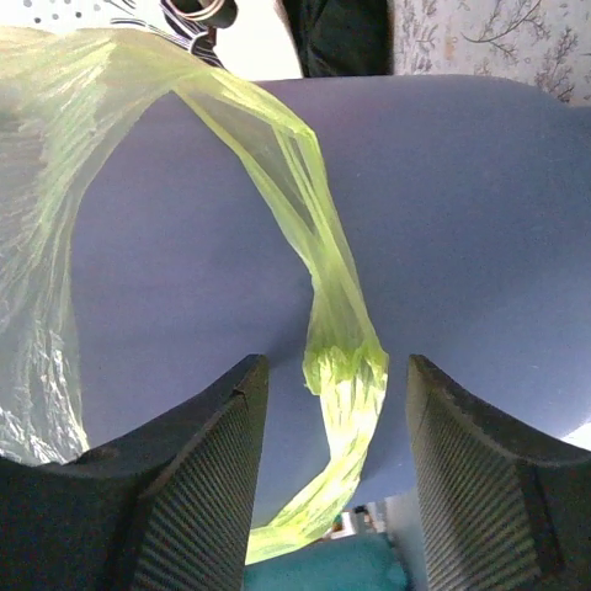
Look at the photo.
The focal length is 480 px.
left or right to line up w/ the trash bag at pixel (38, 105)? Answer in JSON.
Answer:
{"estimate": "left"}
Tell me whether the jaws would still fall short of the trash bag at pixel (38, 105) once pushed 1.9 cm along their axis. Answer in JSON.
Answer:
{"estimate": true}
